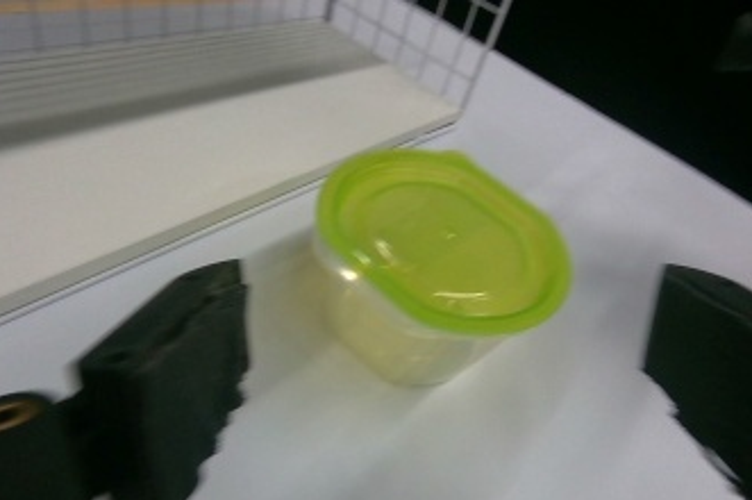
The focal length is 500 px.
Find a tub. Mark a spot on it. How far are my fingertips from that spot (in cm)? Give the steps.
Where the fingertips would meet: pixel (444, 305), depth ≈ 11.4 cm
Tub: pixel (444, 257), depth ≈ 19.1 cm
Forward = object depth − fingertip depth = 19.1 − 11.4 = 7.7 cm
Right of the fingertips ≈ 0.7 cm
Down from the fingertips ≈ -1.3 cm
Total distance = √(forward² + right² + down²) = √(7.7² + 0.7² + (-1.3)²) = 7.8 cm
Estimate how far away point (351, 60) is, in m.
0.39
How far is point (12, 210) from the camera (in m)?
0.20
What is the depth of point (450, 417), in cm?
21.1
